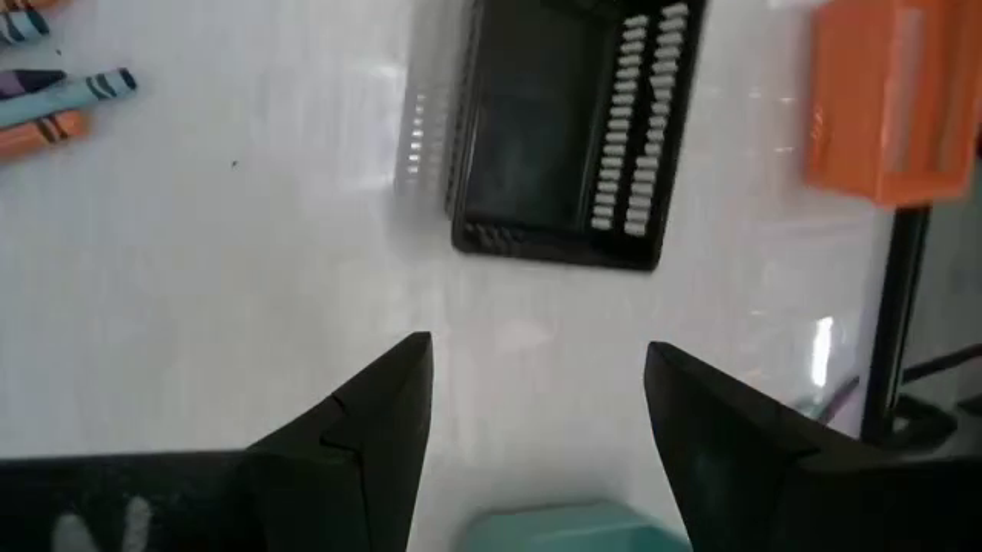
Which way — right or left — should the gripper move to back off from the black basket near 557,123? Answer: Left.
Which way — right or left — should the gripper move to line up with the teal-blue crayon near 111,85? Answer: Left.
To get to the orange crayon near 32,137 in this view, which way must the orange basket near 925,120 slide, left or right? Answer: Left.
To avoid the teal basket near 594,528, does the gripper go right or left? Answer: Left.
The black basket near 557,123 is the goal; which way does the teal-blue crayon near 111,85 move relative to the camera: farther or closer? Answer: Farther.
